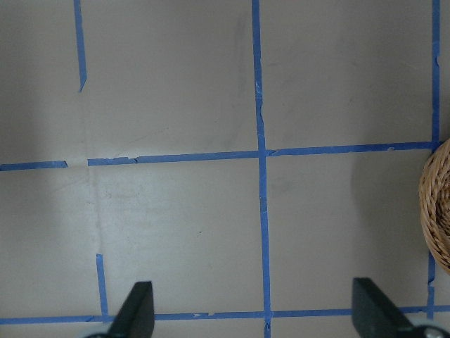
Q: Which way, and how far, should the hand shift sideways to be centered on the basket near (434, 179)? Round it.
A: 23 cm to the right
